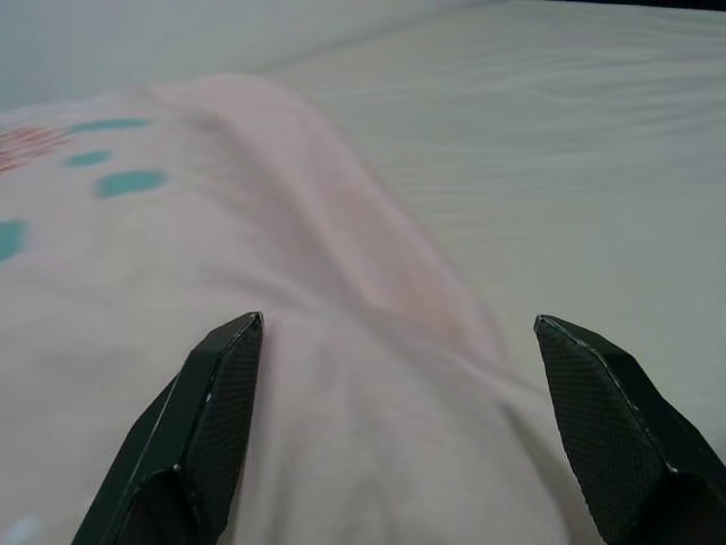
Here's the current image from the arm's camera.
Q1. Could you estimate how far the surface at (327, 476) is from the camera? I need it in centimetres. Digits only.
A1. 9.1

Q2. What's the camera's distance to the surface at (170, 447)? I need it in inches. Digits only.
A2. 2.7

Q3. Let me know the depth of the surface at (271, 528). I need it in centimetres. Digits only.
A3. 8.3

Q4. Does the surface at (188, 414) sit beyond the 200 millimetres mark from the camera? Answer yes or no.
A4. no

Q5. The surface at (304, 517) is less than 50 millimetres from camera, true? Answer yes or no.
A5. no

